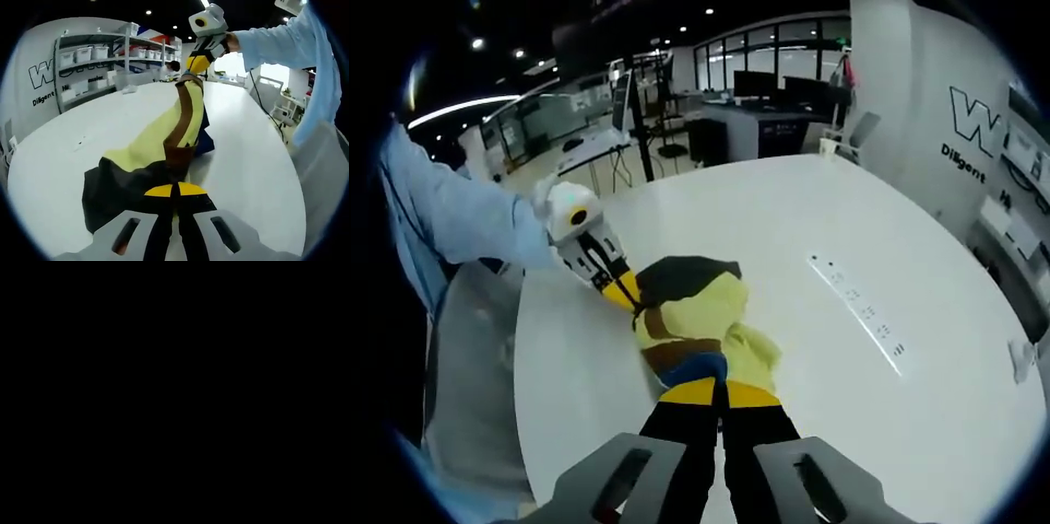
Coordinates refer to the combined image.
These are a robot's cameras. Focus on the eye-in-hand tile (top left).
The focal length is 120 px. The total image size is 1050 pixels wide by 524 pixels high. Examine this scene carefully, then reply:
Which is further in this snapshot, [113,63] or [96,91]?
[113,63]

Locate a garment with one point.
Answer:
(163, 136)

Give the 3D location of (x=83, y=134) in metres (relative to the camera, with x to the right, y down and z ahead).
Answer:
(-0.301, 0.016, 0.290)

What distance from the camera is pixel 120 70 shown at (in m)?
2.48

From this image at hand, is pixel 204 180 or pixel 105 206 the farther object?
pixel 204 180

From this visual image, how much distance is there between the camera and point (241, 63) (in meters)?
4.07

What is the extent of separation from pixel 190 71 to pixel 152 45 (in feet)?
11.87

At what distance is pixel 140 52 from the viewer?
7.438ft

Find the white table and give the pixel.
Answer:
(60, 163)

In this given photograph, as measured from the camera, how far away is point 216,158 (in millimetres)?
228

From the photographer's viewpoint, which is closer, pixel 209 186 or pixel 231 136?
pixel 209 186

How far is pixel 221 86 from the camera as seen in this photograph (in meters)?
1.30

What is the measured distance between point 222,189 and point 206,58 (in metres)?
0.24

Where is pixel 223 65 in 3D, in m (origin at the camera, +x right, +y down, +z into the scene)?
(2.203, -3.051, 4.515)

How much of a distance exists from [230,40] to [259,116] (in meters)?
0.41

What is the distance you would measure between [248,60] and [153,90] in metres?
0.77

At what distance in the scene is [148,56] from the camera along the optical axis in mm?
2568

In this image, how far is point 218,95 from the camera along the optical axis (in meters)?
0.78

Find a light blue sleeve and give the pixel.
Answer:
(283,43)

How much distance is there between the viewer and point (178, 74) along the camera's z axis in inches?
61.98
